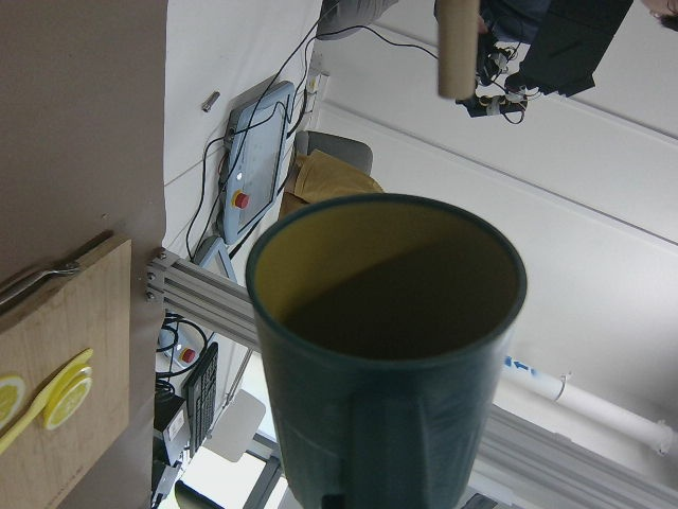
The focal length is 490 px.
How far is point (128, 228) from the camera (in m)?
0.553
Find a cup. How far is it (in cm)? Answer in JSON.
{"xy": [375, 413], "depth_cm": 10.8}
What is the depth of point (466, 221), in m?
0.146
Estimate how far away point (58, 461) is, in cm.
58.5
